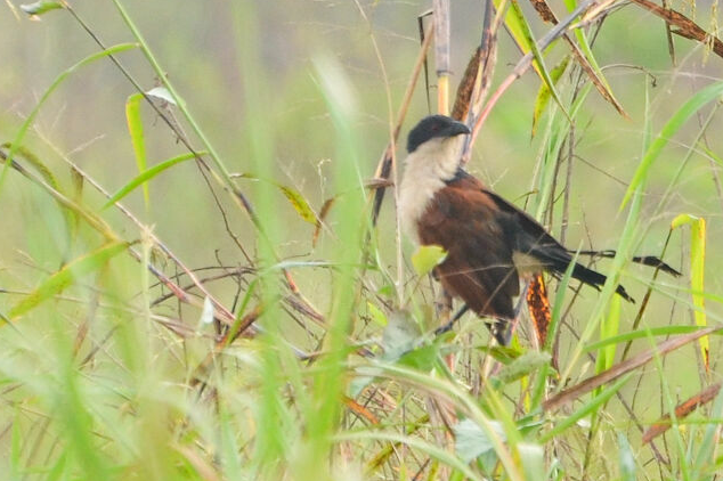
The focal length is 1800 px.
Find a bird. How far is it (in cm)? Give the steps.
Pixel: (479, 228)
Endpoints: (406, 160), (632, 299)
Size in pixels = √((632 − 406)² + (299 − 160)²) = 265 px
Real size ≈ 33.4 cm
Depth = focal length × real size ÷ size in pixels = 1800 × 33.4 ÷ 265 = 226.9 cm
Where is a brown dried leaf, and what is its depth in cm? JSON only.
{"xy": [707, 40], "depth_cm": 174.5}
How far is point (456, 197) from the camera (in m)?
2.364
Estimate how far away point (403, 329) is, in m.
1.535
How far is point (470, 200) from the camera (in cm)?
233.1
